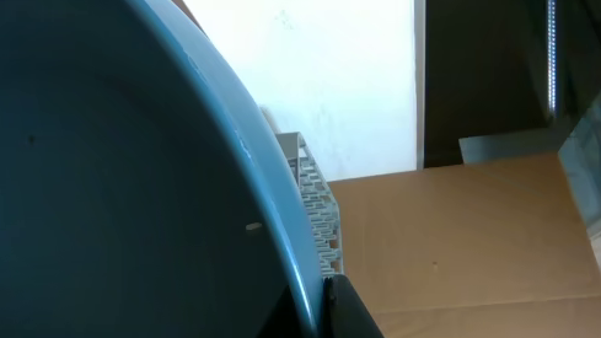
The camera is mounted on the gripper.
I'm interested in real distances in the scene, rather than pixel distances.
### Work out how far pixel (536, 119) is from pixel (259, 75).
Estimated: 1.902 m.

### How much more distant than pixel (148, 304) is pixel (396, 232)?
Close to 1.043 m.

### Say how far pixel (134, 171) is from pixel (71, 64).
Somewhere around 0.038 m.

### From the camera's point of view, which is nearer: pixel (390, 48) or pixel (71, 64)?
The nearer one is pixel (71, 64).

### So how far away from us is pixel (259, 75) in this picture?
0.796 m or so.

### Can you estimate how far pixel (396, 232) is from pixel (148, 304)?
Around 1.105 m.

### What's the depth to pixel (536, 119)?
It's about 2.114 m away.

